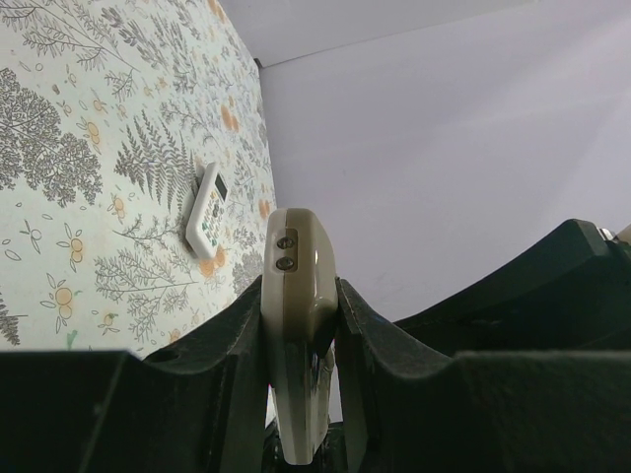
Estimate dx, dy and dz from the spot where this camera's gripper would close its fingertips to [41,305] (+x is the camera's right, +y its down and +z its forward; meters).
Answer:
(-0.155, 0.021, 0.075)

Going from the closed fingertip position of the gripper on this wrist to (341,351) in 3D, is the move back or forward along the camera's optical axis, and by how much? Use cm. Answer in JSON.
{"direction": "back", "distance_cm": 4.2}

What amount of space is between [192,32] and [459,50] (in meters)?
0.60

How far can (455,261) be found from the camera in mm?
795

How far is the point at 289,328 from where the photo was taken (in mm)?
104

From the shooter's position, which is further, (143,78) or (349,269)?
(349,269)

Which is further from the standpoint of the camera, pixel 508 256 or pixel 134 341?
pixel 508 256

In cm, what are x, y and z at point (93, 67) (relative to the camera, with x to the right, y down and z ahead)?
(-17.2, -13.8, 30.6)

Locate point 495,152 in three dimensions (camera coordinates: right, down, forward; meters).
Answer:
(0.393, -0.184, 0.804)

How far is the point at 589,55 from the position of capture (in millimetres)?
788

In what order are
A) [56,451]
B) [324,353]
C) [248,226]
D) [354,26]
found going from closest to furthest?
1. [56,451]
2. [324,353]
3. [248,226]
4. [354,26]

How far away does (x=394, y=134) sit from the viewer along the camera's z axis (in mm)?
853

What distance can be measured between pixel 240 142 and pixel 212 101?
0.10m

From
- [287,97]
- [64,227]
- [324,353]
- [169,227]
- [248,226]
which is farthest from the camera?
[287,97]

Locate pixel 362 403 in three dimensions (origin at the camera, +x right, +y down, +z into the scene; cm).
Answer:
(1.0, 3.0, 7.0)

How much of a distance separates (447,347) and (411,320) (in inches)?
0.95

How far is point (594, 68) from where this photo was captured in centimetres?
78.2

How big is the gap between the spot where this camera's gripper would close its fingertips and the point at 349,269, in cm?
69.7

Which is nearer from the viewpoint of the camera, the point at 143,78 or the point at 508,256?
the point at 143,78

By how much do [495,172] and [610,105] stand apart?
0.841 ft

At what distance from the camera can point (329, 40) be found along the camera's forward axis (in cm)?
87.6

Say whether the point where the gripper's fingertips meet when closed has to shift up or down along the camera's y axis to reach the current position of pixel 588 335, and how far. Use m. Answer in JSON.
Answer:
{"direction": "down", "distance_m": 0.019}

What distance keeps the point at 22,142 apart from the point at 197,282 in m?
0.22

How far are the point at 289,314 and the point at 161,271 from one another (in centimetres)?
28.3

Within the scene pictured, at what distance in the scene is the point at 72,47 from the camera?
0.29 metres

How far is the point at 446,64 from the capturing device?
84.8cm

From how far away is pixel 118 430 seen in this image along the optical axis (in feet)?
0.12
